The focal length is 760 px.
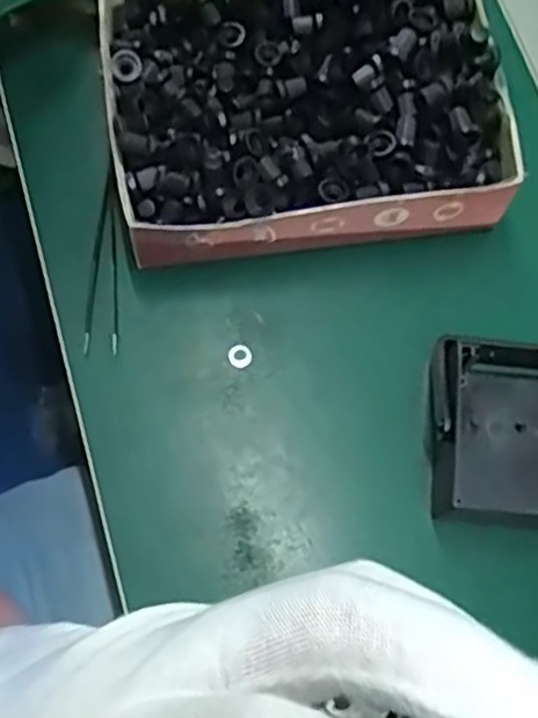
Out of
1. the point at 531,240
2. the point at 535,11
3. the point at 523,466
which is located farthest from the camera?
the point at 535,11

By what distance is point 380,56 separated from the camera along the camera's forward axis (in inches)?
15.95

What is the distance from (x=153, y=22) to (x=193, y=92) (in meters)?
0.053

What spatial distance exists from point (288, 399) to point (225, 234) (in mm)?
88

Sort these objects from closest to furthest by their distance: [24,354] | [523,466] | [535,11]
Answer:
[523,466] → [535,11] → [24,354]

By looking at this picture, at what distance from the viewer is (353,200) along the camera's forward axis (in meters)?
0.379

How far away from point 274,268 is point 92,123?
0.124m

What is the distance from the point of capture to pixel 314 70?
1.375 feet

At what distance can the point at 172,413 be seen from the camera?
0.383 metres

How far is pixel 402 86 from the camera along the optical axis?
1.287ft

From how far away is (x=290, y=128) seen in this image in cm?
40.7

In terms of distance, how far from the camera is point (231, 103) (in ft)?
1.398

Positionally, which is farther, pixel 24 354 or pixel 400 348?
pixel 24 354

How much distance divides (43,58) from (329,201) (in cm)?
19.4

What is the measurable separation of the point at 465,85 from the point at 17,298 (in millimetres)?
806

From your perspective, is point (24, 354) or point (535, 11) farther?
point (24, 354)

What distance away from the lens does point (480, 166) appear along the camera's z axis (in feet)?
1.305

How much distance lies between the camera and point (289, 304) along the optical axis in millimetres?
404

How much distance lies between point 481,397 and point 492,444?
0.025 metres

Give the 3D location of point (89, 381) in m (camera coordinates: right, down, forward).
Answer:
(-0.092, 0.011, 0.387)

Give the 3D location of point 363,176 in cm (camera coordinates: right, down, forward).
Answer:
(4.6, -8.8, 38.1)

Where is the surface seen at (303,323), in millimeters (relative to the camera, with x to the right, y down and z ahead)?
(18, -18, 402)

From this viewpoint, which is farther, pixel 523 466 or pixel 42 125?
pixel 42 125
